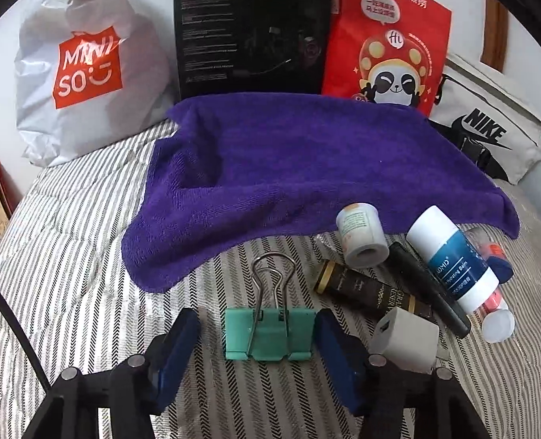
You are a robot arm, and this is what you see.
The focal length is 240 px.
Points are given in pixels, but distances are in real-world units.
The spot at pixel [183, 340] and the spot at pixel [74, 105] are 0.277 m apart.
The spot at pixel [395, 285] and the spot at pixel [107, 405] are 0.164 m apart.
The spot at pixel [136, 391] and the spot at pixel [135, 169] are 0.219 m apart.
